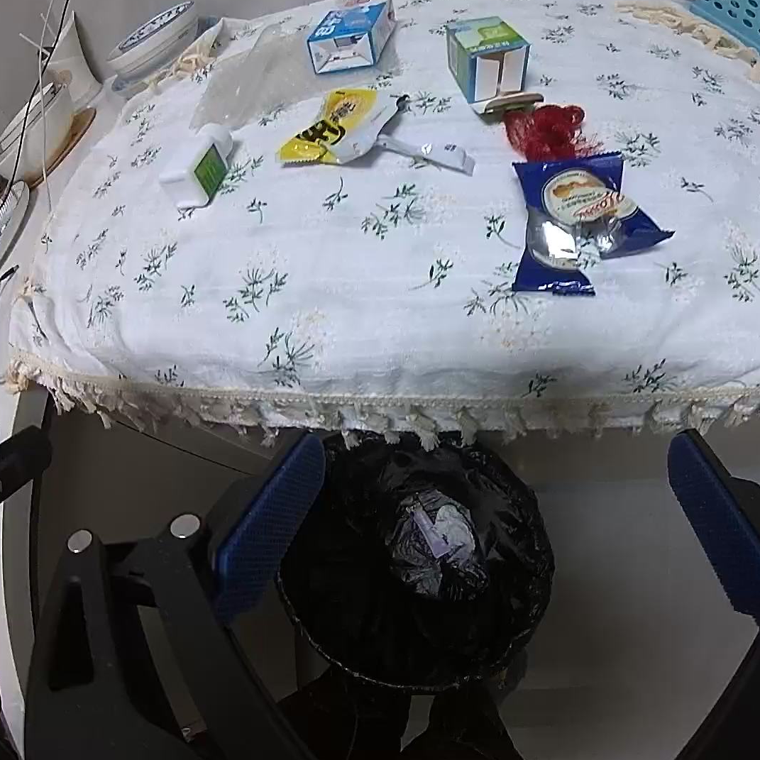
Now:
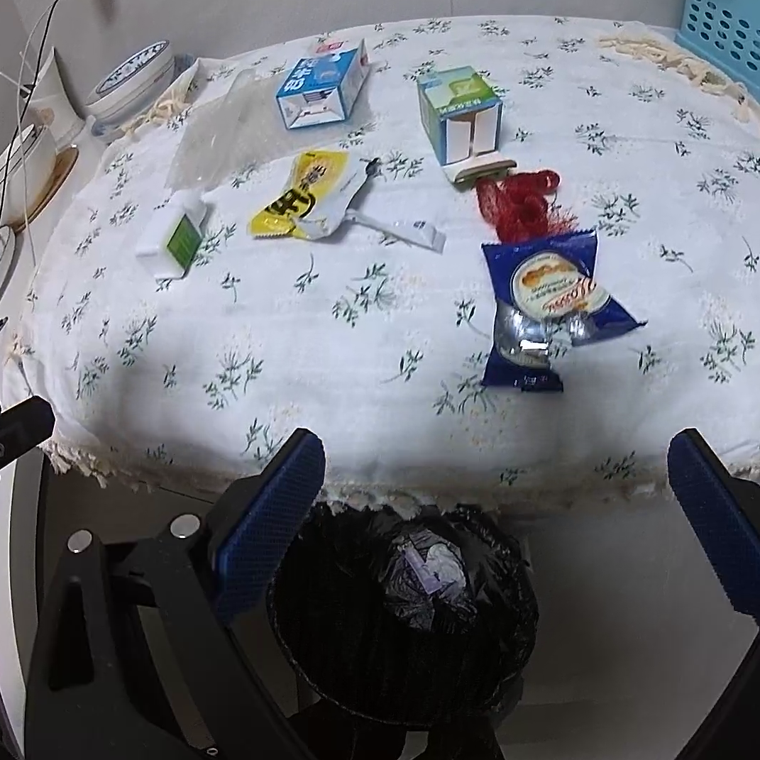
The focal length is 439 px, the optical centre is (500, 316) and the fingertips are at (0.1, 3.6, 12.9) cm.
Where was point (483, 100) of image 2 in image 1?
[511, 42]
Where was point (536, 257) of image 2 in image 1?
[566, 173]
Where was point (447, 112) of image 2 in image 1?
[477, 51]
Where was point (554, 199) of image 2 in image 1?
[579, 133]
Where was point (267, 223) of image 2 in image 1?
[297, 149]
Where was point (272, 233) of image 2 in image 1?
[301, 159]
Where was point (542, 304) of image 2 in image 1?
[572, 212]
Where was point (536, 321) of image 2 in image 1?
[567, 229]
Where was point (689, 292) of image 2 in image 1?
[711, 217]
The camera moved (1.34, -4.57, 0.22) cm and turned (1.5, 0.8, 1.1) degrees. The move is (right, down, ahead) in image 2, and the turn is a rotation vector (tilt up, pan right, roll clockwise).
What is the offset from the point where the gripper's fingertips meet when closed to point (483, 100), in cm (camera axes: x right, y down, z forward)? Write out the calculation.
Match in image 1: (511, 42)
Lens distortion: too large to triangulate
Estimated depth ≈ 30.0 cm
Right of the camera ≈ -1.3 cm
Down from the camera ≈ -16.1 cm
Offset = (right, down, depth) - fingertips = (-1.3, -16.1, 30.0) - (0.1, 3.6, 12.9) = (-1.4, -19.7, 17.1) cm
Between the fingers? no
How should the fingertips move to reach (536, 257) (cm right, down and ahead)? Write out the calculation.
Match in image 1: (566, 173)
Lens distortion: too large to triangulate
Estimated depth ≈ 25.2 cm
Right of the camera = (x - centre x) · depth / focal length = (536 - 500) · 25.2 / 439 = 2.1 cm
Down from the camera = (y - centre y) · depth / focal length = (257 - 316) · 25.2 / 439 = -3.4 cm
Offset = (right, down, depth) - fingertips = (2.1, -3.4, 25.2) - (0.1, 3.6, 12.9) = (2.0, -7.0, 12.3) cm
Between the fingers? no
